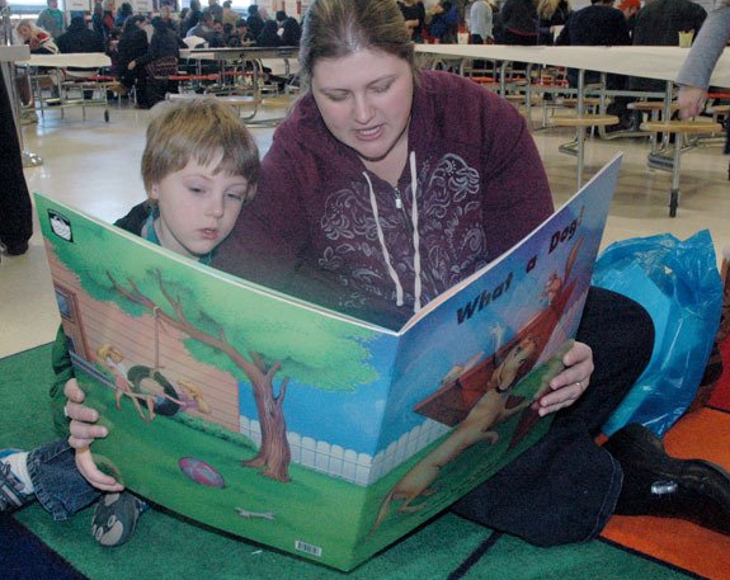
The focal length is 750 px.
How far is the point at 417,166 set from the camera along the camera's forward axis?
3.52 ft

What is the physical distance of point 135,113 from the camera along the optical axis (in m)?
7.75

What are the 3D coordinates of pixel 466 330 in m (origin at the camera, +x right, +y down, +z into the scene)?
(0.09, 0.04, 0.67)

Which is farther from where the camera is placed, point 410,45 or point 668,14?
point 668,14

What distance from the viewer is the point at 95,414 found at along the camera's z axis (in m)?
0.84

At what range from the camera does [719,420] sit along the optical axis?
139 cm

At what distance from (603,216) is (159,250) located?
496 millimetres

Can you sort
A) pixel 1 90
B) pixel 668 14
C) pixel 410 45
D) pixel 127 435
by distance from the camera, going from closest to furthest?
1. pixel 127 435
2. pixel 410 45
3. pixel 1 90
4. pixel 668 14

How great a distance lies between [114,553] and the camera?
3.39ft

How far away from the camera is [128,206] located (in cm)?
336

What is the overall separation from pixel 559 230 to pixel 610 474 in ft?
1.57

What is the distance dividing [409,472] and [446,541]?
370 millimetres

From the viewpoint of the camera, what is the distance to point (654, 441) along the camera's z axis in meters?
1.13

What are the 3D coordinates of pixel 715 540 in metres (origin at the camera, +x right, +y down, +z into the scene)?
(0.49, 0.35, 1.04)

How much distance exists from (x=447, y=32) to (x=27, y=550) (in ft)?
22.4

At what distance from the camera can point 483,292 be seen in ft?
2.16

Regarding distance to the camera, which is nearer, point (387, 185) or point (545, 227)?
point (545, 227)

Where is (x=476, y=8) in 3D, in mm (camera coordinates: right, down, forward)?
(1039, -2621, 6905)

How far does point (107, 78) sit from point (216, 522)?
7.97 m

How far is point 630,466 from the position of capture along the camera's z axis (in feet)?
3.59

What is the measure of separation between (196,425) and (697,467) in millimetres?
707

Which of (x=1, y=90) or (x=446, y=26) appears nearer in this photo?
(x=1, y=90)

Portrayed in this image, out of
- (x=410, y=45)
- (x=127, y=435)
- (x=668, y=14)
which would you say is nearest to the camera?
(x=127, y=435)
